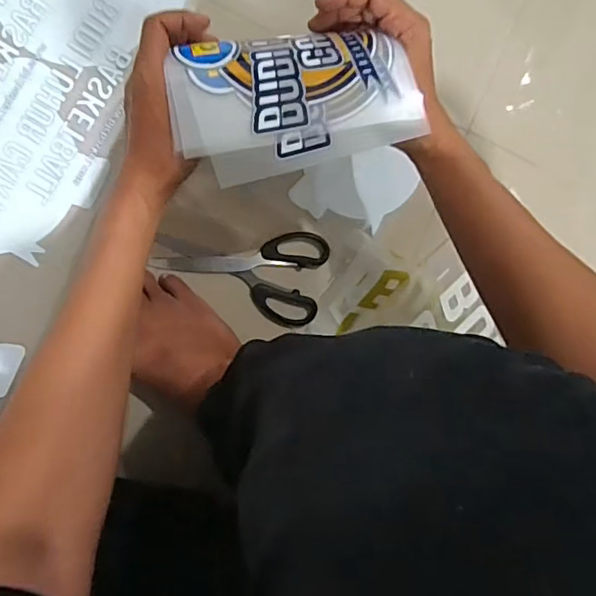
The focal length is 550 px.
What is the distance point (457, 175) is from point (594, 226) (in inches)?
14.28

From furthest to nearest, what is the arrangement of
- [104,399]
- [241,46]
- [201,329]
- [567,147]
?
[567,147] → [201,329] → [241,46] → [104,399]

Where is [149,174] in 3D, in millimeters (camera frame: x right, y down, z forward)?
(-115, -96, 399)

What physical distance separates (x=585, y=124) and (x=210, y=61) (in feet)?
1.63

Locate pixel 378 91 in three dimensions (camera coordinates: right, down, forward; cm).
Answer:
(6.1, -16.1, 41.5)

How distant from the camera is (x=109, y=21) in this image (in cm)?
48.3

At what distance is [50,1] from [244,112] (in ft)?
0.83

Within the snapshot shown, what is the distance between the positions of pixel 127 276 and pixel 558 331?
31.7 cm

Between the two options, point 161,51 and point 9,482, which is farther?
point 161,51

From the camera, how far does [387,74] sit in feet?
1.36

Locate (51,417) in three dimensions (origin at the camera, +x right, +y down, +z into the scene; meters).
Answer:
(-0.158, 0.074, 0.347)

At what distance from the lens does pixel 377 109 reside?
415 mm

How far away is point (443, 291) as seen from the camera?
61.3cm

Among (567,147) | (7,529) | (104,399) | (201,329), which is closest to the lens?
(7,529)

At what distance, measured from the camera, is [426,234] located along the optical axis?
0.63 metres

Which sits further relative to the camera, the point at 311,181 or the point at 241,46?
the point at 311,181

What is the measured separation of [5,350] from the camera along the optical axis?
526 mm

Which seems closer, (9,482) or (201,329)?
(9,482)

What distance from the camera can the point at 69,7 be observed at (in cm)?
47.1

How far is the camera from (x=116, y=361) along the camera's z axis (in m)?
0.38

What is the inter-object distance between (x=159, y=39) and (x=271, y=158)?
4.98 inches

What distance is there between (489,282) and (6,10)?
49.9 cm

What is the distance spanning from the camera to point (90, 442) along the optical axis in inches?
14.23
